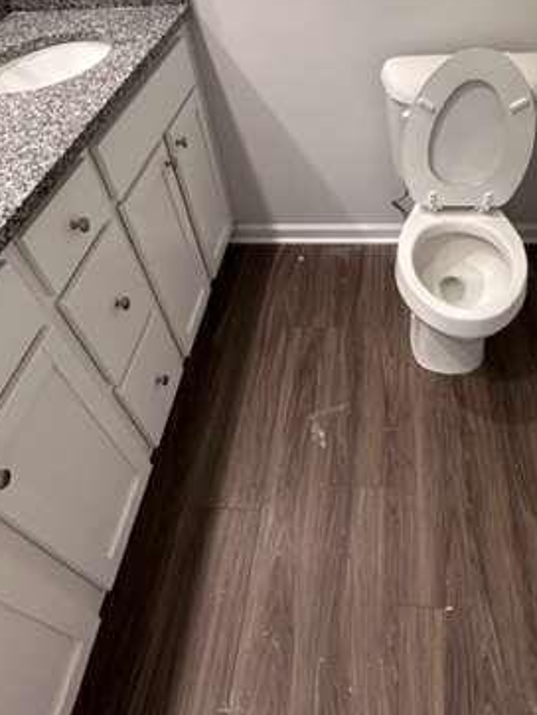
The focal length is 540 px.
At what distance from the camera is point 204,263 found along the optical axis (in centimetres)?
172

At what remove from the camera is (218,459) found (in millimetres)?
1531

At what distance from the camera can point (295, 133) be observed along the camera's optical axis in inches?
66.2

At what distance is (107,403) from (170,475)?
1.34 ft

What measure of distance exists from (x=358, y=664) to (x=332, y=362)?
788mm

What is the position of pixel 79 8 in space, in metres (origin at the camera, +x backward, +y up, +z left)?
(-1.50, 0.98, 0.52)

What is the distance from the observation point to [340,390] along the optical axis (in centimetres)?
159

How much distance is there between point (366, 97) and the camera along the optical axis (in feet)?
5.08

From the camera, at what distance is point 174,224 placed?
1.48 meters

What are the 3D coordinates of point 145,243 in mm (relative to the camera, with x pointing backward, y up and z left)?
(-1319, 279, 287)

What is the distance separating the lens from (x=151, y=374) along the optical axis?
1381 millimetres

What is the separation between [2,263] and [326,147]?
1151 millimetres

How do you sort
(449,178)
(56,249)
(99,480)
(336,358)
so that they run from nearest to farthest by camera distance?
1. (56,249)
2. (99,480)
3. (449,178)
4. (336,358)

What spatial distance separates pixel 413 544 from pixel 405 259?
2.27 feet

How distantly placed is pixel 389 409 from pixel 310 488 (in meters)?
0.31

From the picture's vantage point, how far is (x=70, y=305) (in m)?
1.04

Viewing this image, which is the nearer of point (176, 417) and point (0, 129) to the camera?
point (0, 129)

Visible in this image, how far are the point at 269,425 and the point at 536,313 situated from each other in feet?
2.99

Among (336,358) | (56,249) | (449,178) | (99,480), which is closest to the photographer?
(56,249)

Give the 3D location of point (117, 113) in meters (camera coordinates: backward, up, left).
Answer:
(-1.17, 0.53, 0.32)

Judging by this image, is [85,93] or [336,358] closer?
[85,93]

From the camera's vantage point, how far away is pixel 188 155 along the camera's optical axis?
1531 mm
